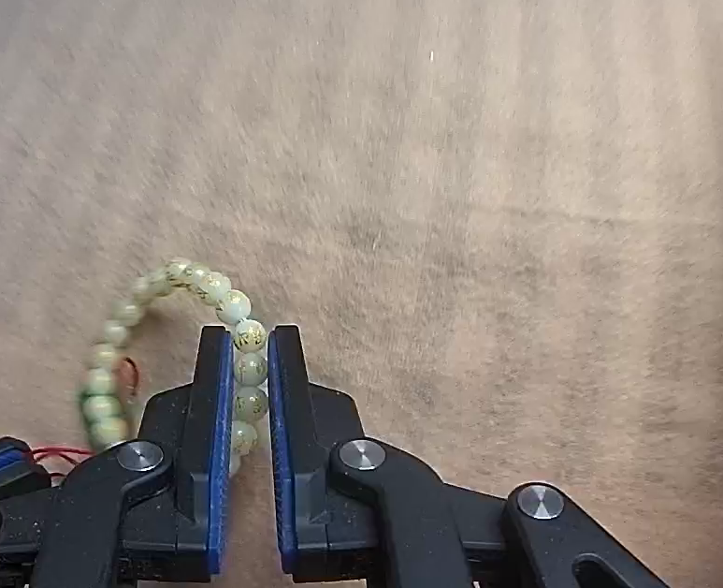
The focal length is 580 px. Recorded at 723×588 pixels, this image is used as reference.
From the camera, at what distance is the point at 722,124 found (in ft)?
0.490

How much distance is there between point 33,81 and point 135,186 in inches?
2.84

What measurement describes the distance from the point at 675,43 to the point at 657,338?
96 mm

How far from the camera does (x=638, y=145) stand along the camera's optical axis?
15.1 centimetres

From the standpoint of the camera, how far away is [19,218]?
0.543ft

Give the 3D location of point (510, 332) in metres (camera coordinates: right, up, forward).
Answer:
(0.038, -0.011, 0.143)

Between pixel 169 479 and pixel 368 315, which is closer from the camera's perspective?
pixel 169 479

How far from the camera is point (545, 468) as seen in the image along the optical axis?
13.4 centimetres

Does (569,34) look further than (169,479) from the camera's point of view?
Yes

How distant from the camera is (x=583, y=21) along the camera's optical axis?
0.163 m

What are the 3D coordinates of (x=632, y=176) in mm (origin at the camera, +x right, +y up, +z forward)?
(79, 30, 149)

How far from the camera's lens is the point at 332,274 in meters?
0.151

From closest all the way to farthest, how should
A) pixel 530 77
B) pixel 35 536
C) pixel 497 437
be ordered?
pixel 35 536 → pixel 497 437 → pixel 530 77

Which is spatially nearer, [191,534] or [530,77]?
[191,534]

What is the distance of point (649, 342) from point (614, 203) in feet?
0.127

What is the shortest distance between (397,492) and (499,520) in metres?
0.016

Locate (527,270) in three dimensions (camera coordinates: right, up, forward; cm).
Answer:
(4.3, 0.5, 14.6)

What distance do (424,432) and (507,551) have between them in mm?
66

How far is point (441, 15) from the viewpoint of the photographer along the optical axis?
0.551 ft

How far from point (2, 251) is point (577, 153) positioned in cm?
18.2

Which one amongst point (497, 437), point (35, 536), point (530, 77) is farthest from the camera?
point (530, 77)

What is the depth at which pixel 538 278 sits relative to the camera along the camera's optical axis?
0.146 m

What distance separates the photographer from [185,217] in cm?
15.9
